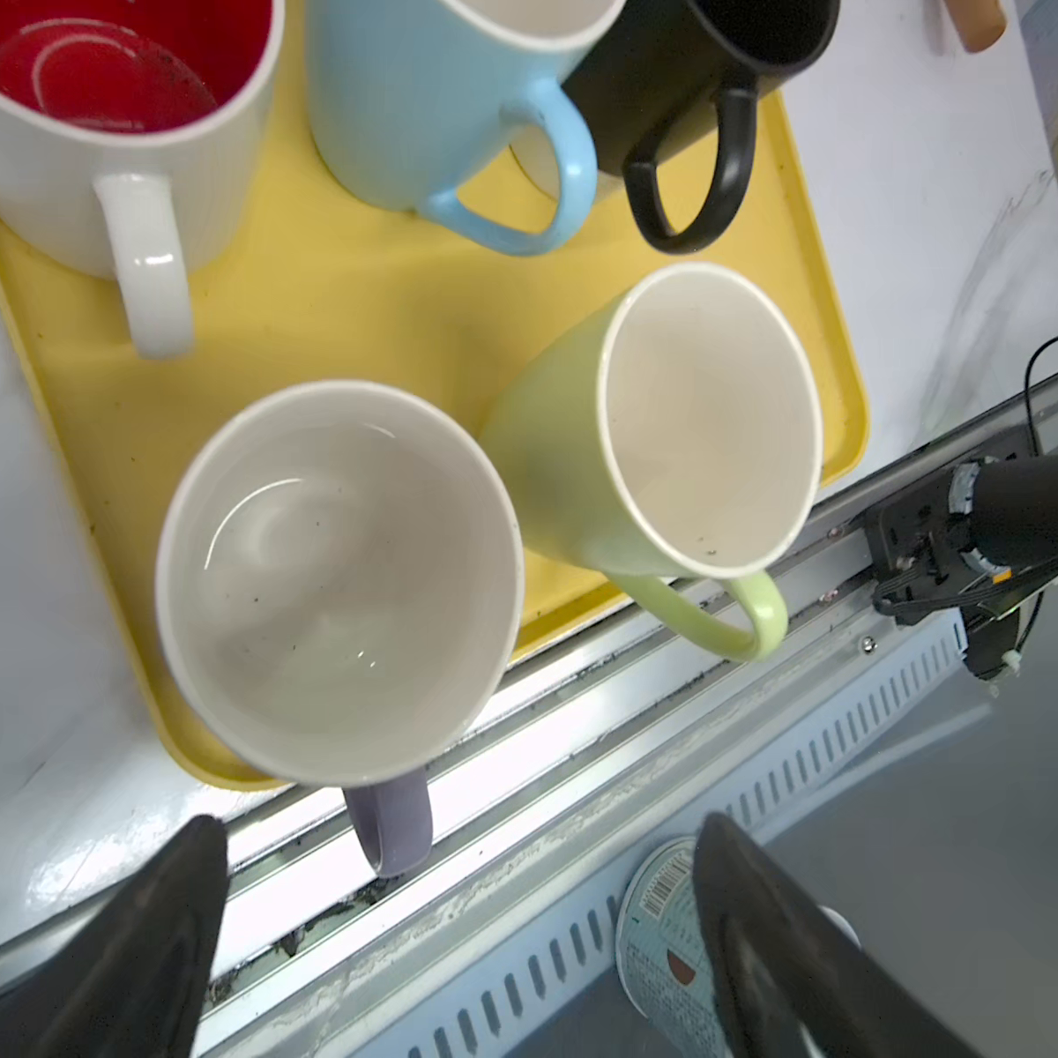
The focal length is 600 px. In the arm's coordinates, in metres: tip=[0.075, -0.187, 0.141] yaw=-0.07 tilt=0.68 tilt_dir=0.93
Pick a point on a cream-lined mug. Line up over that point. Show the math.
Cream-lined mug: at (690, 409)
Going straight down, the gripper lands at: (375, 771)
Offset right in the picture ≈ 0.119 m
Offset up in the picture ≈ 0.096 m
Picture right, in the arm's axes = (cos(yaw), sin(yaw)) = (cos(-0.07), sin(-0.07)) = (0.998, -0.070)
Picture up, in the arm's axes = (-sin(yaw), cos(yaw)) = (0.070, 0.998)
Move = offset right × picture right + offset up × picture up = 0.119 × (0.998, -0.070) + 0.096 × (0.070, 0.998) = (0.125, 0.087) m
New position = tip + move = (0.075, -0.187) + (0.125, 0.087) = (0.200, -0.100) m
Length of the move = √(0.125² + 0.087²) = 0.152 m
Lined up to begin with (within 0.02 m)? 0.152 ≥ 0.02, so no
